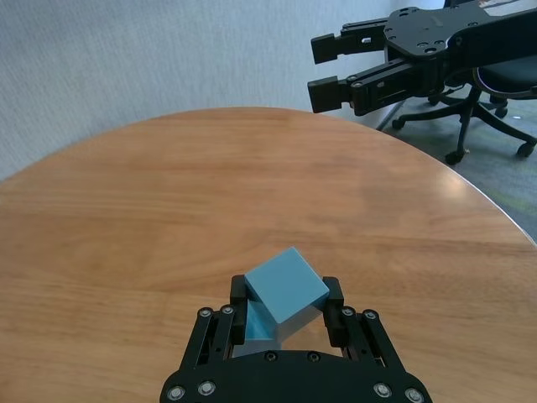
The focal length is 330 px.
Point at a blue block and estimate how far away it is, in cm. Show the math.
Location: (289, 290)
Endpoints: (265, 262), (307, 323)
Apparent size = sqrt((307 - 265)^2 + (323 - 262)^2) = 74 px
Actual size: about 3.7 cm
Distance = focal length * actual size / apparent size = 330 * 3.7 / 74 = 16.5 cm
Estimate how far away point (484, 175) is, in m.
1.456
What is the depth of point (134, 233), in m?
0.320
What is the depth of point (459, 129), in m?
1.720
